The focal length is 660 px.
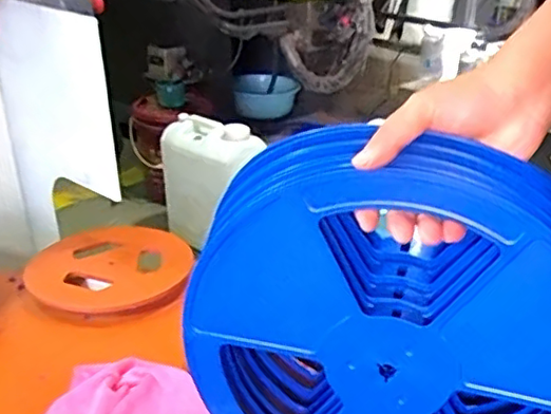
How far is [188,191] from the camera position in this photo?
1.928 m

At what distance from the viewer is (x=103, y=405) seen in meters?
0.830

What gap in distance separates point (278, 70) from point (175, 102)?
0.509 meters

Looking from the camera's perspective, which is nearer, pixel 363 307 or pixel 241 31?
pixel 363 307

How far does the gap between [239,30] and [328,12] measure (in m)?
0.363

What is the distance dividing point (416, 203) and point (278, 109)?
227.4 centimetres

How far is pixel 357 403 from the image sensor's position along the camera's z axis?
1.683 ft

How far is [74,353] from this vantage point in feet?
3.258

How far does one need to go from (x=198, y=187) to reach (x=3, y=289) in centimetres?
85.7

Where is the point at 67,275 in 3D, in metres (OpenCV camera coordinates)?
(-0.335, 0.111, 1.080)

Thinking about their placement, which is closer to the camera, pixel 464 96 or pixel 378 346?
pixel 464 96

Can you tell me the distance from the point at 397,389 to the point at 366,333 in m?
0.055

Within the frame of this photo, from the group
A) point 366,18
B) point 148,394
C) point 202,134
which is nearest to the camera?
point 148,394

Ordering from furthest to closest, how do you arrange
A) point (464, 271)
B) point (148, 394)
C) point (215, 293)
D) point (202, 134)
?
1. point (202, 134)
2. point (148, 394)
3. point (215, 293)
4. point (464, 271)

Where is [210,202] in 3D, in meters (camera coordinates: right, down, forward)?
(-0.190, -0.013, 1.968)

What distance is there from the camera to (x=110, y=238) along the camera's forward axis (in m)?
1.192

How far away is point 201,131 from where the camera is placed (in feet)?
6.571

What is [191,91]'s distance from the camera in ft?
7.793

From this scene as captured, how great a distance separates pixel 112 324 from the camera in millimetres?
1028

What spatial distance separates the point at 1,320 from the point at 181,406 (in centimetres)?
35.0

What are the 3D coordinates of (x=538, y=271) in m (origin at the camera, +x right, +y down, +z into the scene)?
(0.172, 0.042, 0.419)

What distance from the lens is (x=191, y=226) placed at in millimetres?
1953

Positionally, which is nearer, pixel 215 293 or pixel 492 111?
pixel 492 111
